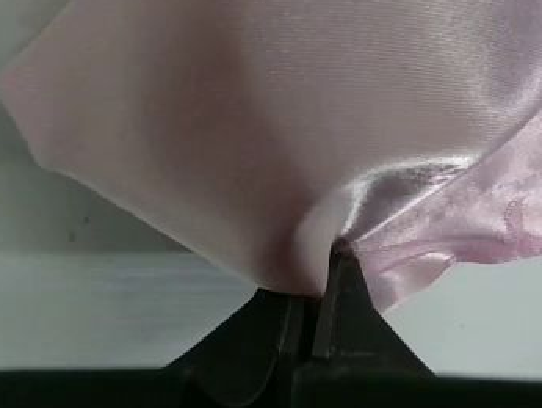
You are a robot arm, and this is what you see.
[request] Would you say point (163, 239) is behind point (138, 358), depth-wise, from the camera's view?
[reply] no
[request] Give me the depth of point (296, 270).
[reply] 12.6 centimetres
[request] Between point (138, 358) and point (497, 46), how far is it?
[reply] 10.5 centimetres
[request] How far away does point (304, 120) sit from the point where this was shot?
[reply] 11.1 centimetres
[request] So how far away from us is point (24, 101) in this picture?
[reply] 9.5 centimetres
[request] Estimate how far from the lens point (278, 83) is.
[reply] 10.5 centimetres
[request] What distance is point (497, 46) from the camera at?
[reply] 11.1 centimetres
